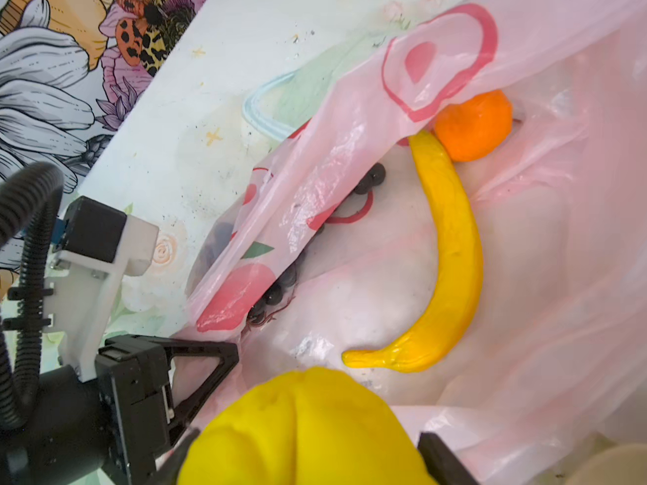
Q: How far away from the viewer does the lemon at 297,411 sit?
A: 7.3 cm
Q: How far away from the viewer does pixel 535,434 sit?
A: 15.7 cm
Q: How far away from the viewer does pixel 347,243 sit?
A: 28.6 cm
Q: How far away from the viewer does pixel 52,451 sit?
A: 14.7 cm
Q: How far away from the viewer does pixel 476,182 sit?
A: 27.3 cm
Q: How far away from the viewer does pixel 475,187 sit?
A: 27.2 cm
